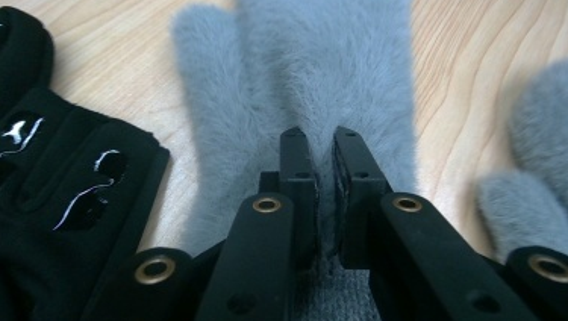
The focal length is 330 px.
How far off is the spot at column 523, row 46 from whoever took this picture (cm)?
I'd estimate 17.5 cm.

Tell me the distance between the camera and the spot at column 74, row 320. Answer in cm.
The spot at column 74, row 320 sits about 9.6 cm away.

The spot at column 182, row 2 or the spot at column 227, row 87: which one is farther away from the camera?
The spot at column 182, row 2, by depth.

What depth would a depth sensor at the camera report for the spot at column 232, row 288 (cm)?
Close to 5.3 cm.

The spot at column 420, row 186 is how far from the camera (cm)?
The camera is 13.1 cm from the spot at column 420, row 186.

